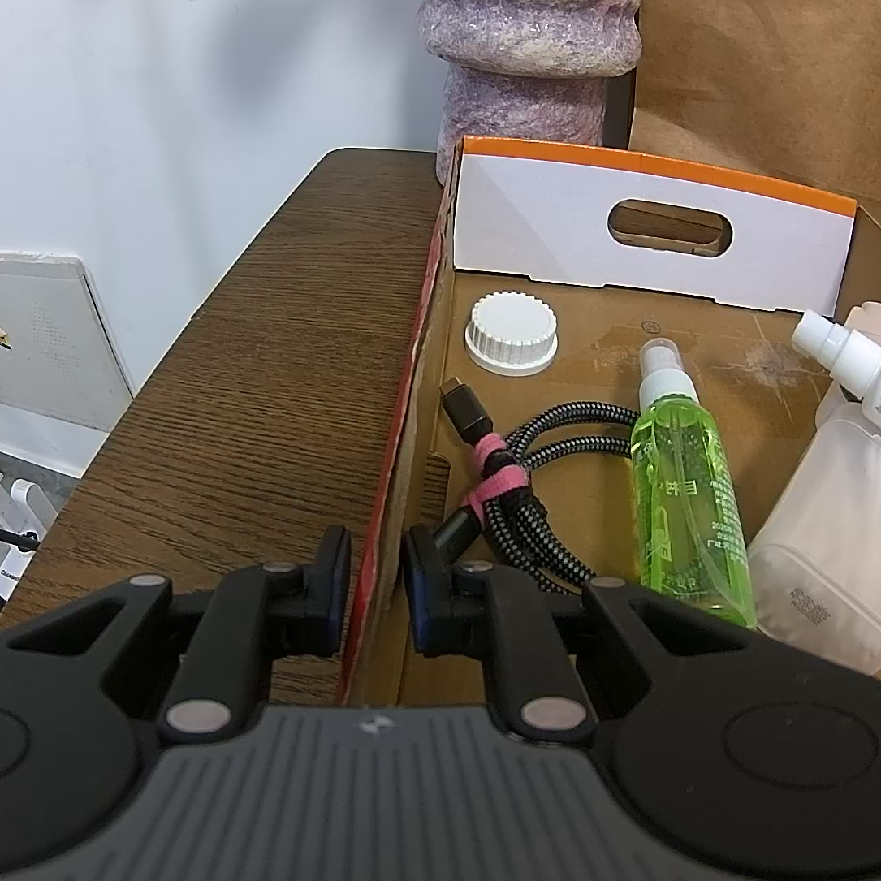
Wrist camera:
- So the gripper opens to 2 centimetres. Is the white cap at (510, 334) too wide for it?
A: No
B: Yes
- B
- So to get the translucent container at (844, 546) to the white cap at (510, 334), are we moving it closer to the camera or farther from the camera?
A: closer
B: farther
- B
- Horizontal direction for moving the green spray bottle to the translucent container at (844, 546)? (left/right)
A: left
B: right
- B
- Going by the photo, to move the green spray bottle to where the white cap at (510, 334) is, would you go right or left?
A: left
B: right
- A
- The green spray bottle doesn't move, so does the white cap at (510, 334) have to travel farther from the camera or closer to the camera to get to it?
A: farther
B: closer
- B
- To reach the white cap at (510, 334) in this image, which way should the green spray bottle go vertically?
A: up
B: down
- A
